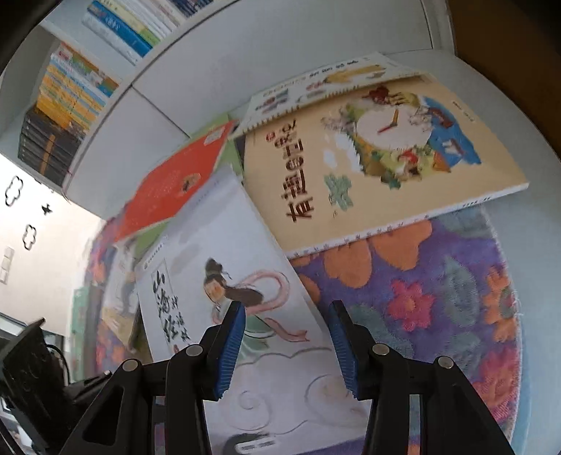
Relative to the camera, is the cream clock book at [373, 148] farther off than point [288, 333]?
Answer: Yes.
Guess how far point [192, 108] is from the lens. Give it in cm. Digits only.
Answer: 34.5
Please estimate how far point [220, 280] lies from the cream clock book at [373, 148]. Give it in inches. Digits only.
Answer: 5.8
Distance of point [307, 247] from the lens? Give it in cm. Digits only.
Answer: 14.3
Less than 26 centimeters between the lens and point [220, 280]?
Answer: Yes.
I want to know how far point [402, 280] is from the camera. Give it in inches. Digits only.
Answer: 4.4
